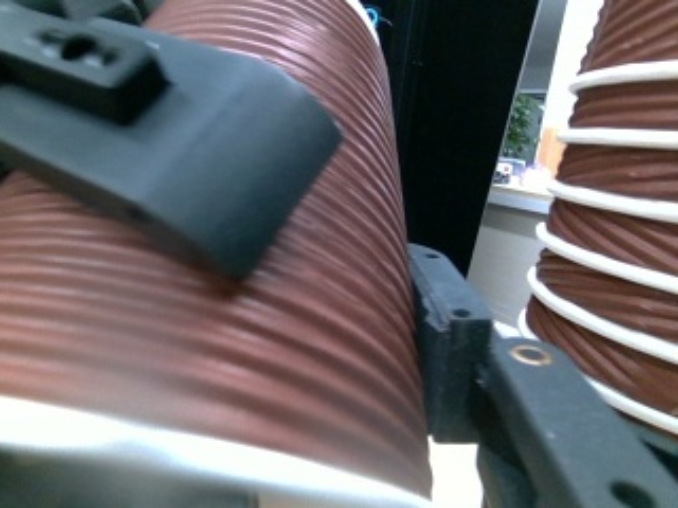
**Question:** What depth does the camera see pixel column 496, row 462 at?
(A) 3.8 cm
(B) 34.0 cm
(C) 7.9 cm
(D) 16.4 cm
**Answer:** C

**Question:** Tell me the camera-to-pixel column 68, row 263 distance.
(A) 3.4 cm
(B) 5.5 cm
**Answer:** B

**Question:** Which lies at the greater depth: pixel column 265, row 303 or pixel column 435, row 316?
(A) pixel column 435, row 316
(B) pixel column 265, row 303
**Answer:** A

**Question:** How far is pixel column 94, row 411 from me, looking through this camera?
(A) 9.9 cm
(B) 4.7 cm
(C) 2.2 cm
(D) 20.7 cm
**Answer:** B

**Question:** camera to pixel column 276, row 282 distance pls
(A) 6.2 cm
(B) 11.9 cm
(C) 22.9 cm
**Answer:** A

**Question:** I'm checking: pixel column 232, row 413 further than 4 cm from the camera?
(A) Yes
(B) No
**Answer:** A

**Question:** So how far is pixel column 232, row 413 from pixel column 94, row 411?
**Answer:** 1.5 cm

